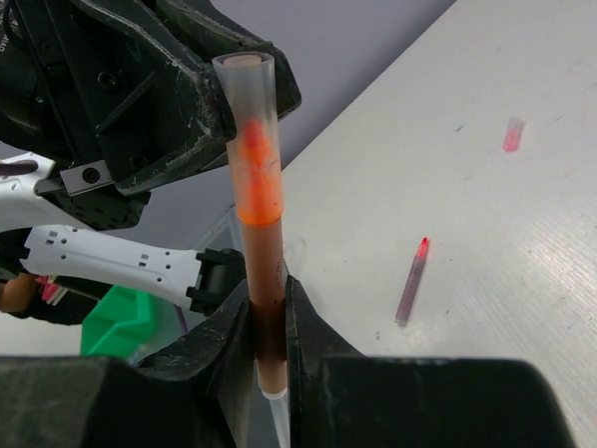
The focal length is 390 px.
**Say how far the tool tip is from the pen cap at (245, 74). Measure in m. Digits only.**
0.088

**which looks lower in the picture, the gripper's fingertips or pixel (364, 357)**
pixel (364, 357)

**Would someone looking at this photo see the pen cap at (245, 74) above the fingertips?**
yes

